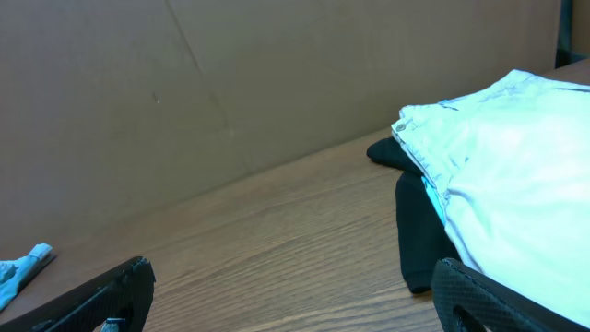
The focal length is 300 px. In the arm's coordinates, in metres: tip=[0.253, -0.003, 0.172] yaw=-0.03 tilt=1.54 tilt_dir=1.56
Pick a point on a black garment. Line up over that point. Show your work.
Black garment: pixel (385, 153)
Where the gripper would land: below the picture
Error right in the picture ≈ 0.095 m
Error up in the picture ≈ 0.379 m
Picture right, in the arm's axes = (cos(yaw), sin(yaw)) = (cos(-0.03), sin(-0.03)) = (1.000, -0.030)
Picture up, in the arm's axes = (-sin(yaw), cos(yaw)) = (0.030, 1.000)
Move = error right · picture right + error up · picture up = 0.095 · (1.000, -0.030) + 0.379 · (0.030, 1.000) = (0.106, 0.376) m
Target = tip + move = (0.253, -0.003) + (0.106, 0.376) = (0.359, 0.373) m
Length of the move = √(0.106² + 0.376²) = 0.391 m
Lined up already (within 0.02 m)? 0.391 ≥ 0.02, so no
